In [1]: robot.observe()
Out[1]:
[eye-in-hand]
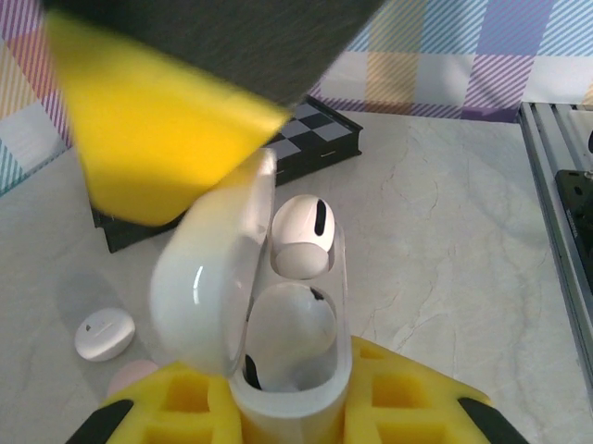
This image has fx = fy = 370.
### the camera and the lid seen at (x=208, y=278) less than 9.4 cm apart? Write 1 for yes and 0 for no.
1

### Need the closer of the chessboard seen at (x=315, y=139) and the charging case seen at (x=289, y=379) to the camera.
the charging case

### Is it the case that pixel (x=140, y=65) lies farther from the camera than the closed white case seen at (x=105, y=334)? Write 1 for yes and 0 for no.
0

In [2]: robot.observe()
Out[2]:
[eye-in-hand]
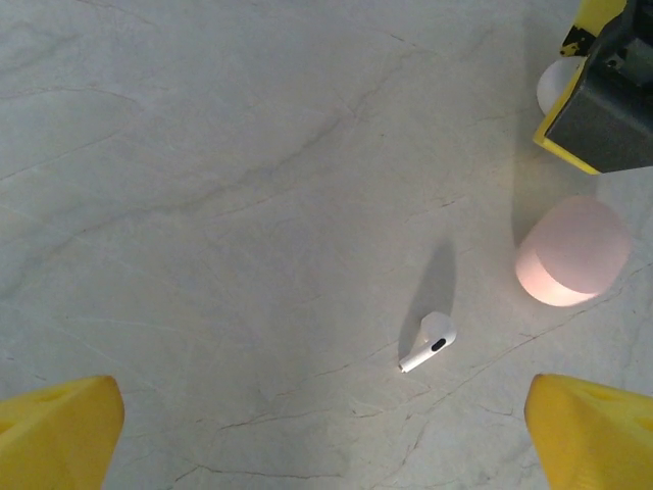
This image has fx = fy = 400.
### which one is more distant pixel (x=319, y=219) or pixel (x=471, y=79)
pixel (x=471, y=79)

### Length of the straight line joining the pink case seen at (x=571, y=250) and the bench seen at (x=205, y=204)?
roughly 17.9 cm

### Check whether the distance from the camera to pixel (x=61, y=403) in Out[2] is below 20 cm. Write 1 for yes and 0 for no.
1

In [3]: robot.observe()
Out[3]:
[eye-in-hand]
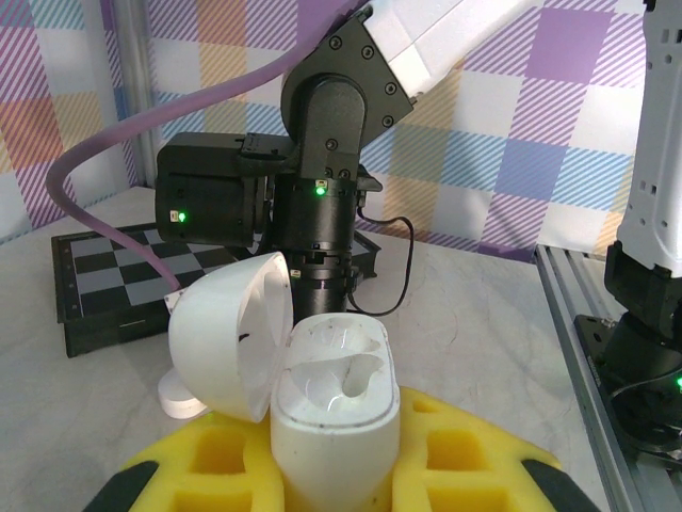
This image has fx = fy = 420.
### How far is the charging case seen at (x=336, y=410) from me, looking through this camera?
roughly 5.9 cm

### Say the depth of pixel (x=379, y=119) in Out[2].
roughly 23.0 cm

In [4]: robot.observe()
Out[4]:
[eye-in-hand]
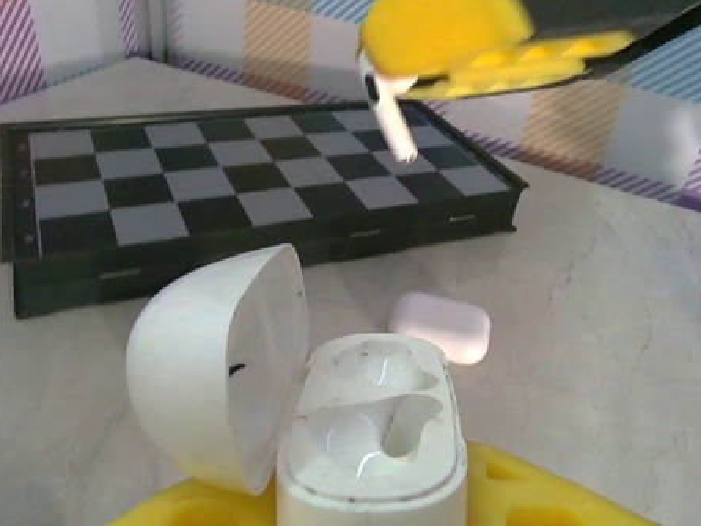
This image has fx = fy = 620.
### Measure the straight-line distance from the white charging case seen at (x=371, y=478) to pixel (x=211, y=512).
roughly 2.1 cm

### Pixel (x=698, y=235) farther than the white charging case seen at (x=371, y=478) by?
roughly 46.2 cm

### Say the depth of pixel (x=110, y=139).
roughly 46.0 cm

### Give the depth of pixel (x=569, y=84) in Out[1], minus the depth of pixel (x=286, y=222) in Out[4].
18.2 cm

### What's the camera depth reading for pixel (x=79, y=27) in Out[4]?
roughly 68.1 cm

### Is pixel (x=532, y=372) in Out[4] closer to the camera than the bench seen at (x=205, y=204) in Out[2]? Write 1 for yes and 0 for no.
0

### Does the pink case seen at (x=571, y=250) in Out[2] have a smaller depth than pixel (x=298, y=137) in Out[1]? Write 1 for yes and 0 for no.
1

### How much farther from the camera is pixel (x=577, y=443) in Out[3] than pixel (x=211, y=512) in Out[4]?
27.6 cm

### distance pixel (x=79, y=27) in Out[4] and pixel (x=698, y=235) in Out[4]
roughly 66.5 cm

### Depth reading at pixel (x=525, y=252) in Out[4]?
roughly 46.9 cm

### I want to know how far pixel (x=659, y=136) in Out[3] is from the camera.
roughly 29.7 cm

